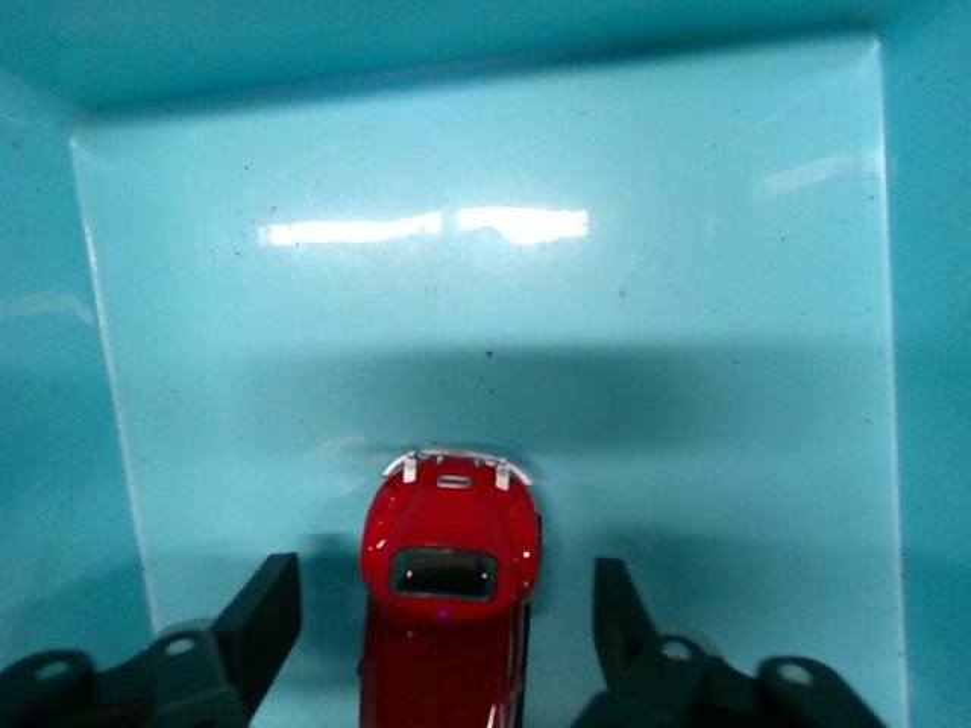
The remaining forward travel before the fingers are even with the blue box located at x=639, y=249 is 0.5 centimeters.
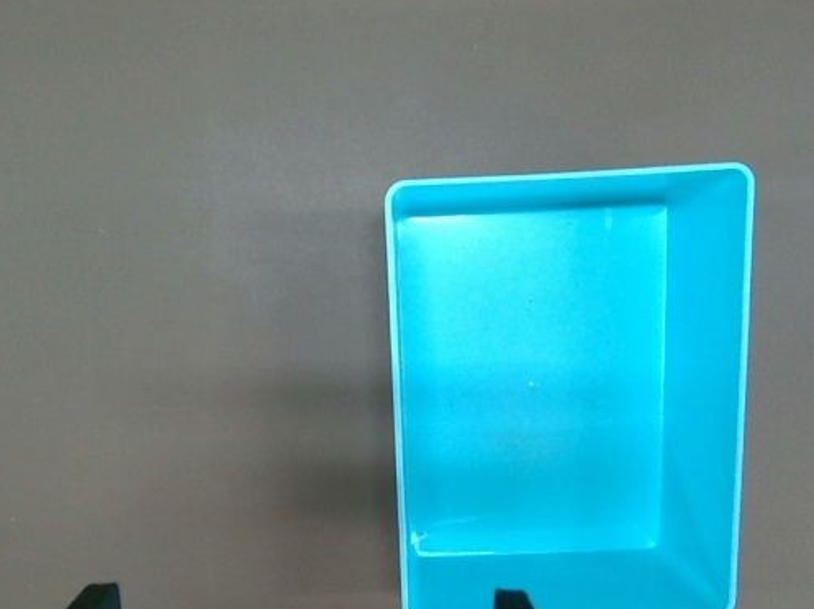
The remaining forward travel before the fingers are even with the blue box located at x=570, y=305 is 36.7 centimeters.
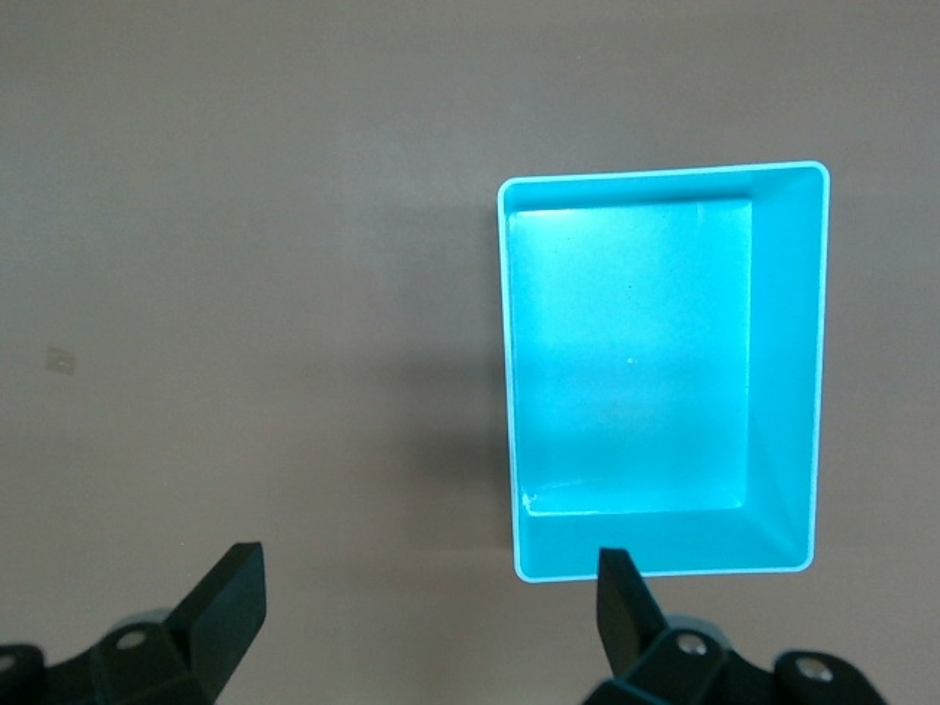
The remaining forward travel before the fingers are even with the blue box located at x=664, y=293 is 36.6 centimeters.
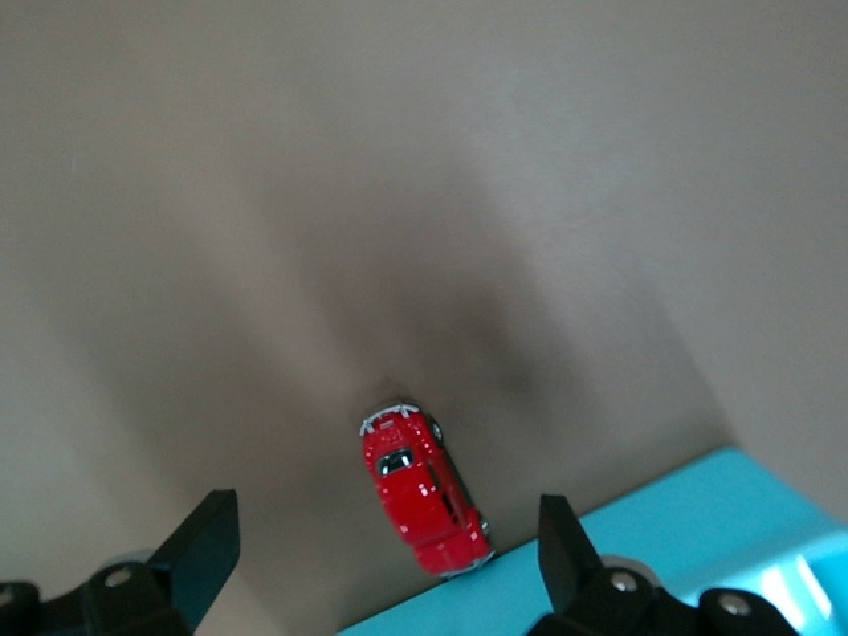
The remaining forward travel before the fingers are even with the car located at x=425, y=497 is 11.3 centimeters.
